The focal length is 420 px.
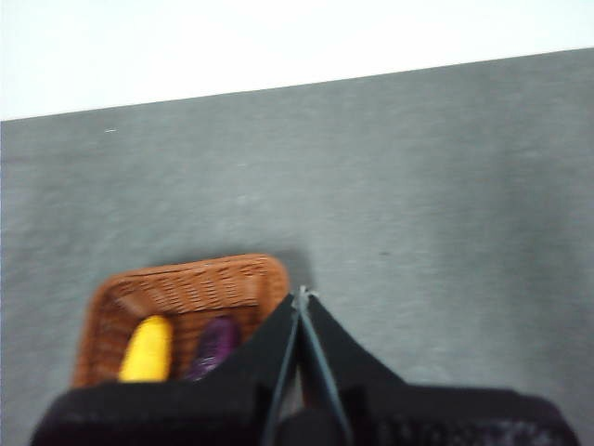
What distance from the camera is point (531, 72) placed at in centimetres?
58.7

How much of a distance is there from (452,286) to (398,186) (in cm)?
14.0

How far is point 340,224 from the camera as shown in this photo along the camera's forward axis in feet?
1.65

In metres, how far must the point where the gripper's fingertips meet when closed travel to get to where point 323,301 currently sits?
0.34

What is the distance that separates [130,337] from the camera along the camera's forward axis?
0.44m

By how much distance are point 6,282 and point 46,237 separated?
0.07 m

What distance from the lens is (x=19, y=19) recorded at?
52.2 cm

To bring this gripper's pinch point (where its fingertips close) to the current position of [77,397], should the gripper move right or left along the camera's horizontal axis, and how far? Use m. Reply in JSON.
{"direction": "left", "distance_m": 0.030}

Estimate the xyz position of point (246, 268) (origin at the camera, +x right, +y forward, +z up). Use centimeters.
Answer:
(-5.8, 41.9, -4.7)

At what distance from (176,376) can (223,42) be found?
1.348 feet

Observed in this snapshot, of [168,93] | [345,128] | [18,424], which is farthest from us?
[168,93]

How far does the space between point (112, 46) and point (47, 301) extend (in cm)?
33.6

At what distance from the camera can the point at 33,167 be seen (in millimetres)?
613

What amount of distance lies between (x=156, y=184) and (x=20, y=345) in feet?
0.80

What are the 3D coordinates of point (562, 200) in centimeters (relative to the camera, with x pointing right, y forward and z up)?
(29.7, 48.3, 2.5)

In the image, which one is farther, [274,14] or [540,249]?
[274,14]

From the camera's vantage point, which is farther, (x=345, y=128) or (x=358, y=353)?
(x=345, y=128)

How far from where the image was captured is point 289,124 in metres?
0.59

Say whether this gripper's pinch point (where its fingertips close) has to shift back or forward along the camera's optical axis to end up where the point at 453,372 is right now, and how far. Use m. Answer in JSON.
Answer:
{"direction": "forward", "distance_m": 0.284}

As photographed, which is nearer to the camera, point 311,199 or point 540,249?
point 540,249

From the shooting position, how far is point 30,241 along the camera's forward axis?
550 mm

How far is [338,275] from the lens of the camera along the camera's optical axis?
0.47 m

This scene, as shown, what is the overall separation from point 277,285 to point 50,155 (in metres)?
0.44

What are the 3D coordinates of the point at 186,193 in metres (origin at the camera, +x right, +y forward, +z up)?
(-0.157, 0.555, 0.037)

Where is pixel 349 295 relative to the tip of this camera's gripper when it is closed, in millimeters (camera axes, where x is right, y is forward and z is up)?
(48, 335, -51)

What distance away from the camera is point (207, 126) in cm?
61.1

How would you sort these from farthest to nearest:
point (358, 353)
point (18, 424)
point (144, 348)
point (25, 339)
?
point (25, 339), point (18, 424), point (144, 348), point (358, 353)
